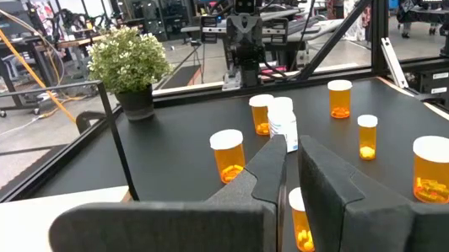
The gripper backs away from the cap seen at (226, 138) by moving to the right.
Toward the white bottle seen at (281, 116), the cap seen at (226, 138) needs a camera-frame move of 8.0 centimeters right, 2.8 centimeters up and 4.7 centimeters forward.
